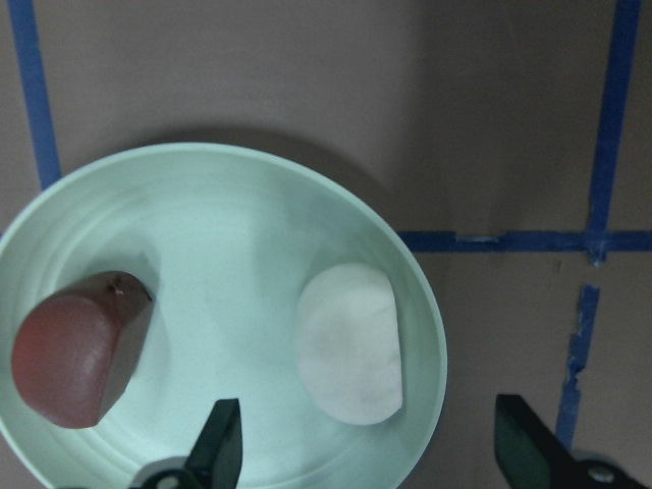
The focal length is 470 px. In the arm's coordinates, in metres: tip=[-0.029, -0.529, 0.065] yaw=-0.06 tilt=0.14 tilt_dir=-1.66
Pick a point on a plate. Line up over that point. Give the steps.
Plate: pixel (225, 229)
Where the gripper would land: (360, 376)
Gap right in the image ≈ -0.056 m
Gap up in the image ≈ 0.053 m
Image right, in the arm's axes = (cos(yaw), sin(yaw)) = (cos(-0.06), sin(-0.06)) = (0.998, -0.060)
Image up, in the arm's axes = (-sin(yaw), cos(yaw)) = (0.060, 0.998)
Move = gap right · image right + gap up · image up = -0.056 · (0.998, -0.060) + 0.053 · (0.060, 0.998) = (-0.053, 0.056) m
New position = tip + move = (-0.029, -0.529) + (-0.053, 0.056) = (-0.082, -0.473) m
Distance to move = √((-0.053)² + 0.056²) = 0.077 m
Lined up to begin with (within 0.02 m)? 0.077 ≥ 0.02, so no
